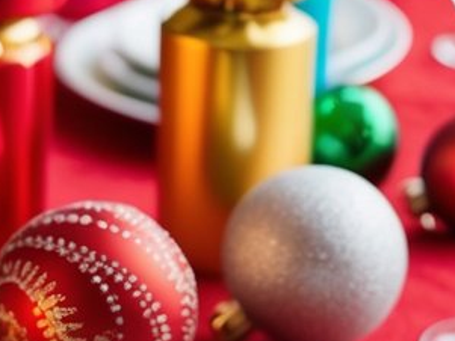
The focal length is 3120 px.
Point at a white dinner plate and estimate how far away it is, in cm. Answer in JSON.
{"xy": [139, 21], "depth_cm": 160.1}
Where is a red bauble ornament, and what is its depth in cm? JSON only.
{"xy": [91, 305], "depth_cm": 122.0}
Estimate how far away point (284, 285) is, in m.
1.28
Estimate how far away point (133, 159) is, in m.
1.52
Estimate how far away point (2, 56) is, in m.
1.34
